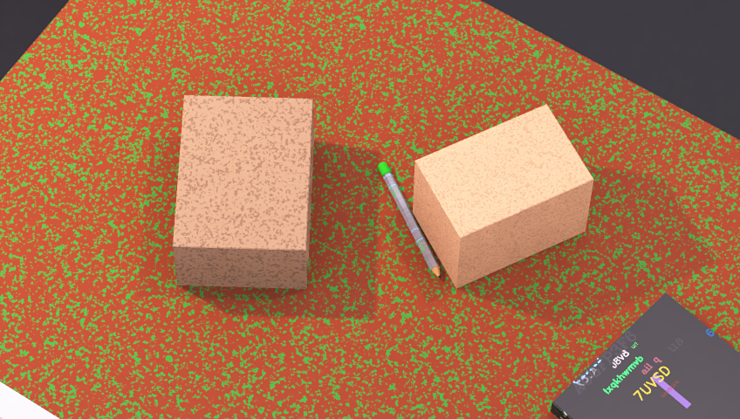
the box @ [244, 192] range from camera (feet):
7.5
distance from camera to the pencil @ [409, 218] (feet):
7.7
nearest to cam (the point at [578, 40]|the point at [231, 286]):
point at [231, 286]
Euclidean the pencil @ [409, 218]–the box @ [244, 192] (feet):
0.5
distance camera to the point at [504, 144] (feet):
7.5
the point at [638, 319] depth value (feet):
7.5
